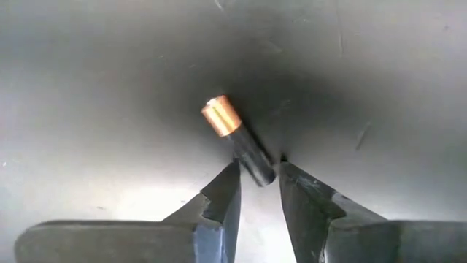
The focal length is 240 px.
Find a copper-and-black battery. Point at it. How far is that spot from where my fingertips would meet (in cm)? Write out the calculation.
Where the fingertips would meet: pixel (258, 173), depth ≈ 10.9 cm
Copper-and-black battery: pixel (238, 142), depth ≈ 10.3 cm
Ahead = object depth − fingertip depth = 10.3 − 10.9 = -0.6 cm
Right of the fingertips ≈ -0.9 cm
Down from the fingertips ≈ -1.4 cm
Straight-line distance = √(ahead² + right² + down²) = √((-0.6)² + (-0.9)² + (-1.4)²) = 1.8 cm
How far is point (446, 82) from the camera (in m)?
0.095
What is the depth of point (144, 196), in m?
0.124
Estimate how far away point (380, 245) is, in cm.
4.2
